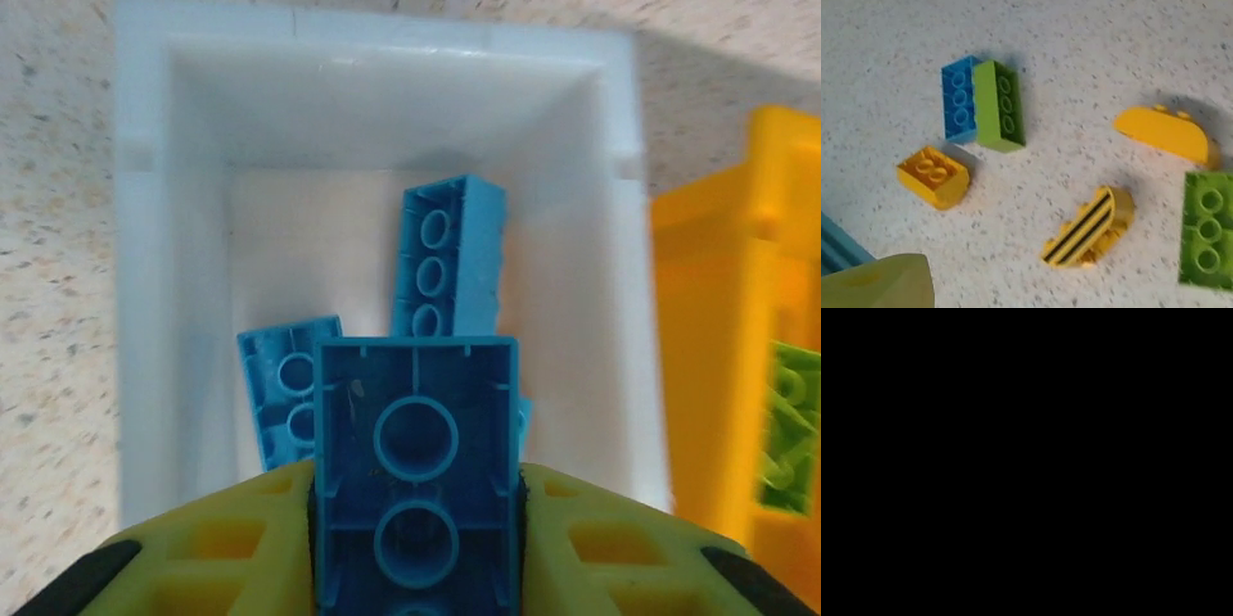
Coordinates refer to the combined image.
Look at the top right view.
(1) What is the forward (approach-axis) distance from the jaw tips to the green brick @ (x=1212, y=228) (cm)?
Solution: Around 14.8 cm
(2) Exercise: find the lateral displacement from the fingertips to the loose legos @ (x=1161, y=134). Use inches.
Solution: Right by 1.6 in
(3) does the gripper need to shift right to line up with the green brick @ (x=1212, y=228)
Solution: Yes
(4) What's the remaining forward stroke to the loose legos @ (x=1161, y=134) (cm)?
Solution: Around 18.4 cm
